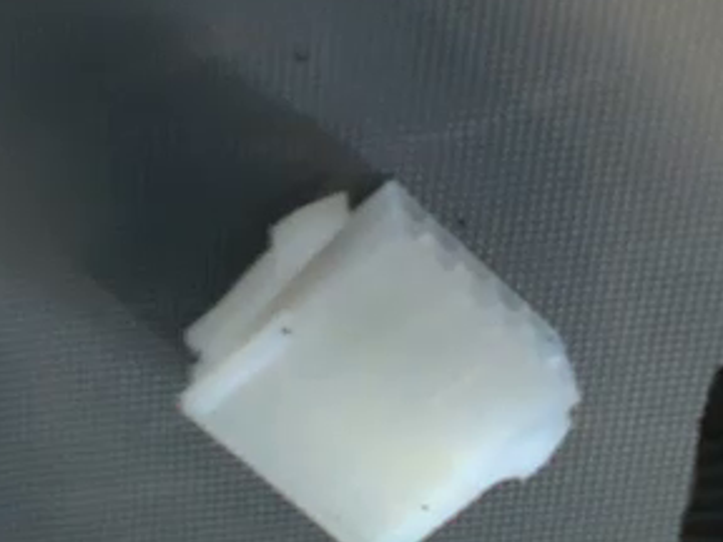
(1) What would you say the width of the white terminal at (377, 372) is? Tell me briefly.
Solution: Somewhere near 2.7 centimeters.
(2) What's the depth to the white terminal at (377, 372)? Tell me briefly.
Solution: Looks like 12.4 centimeters.
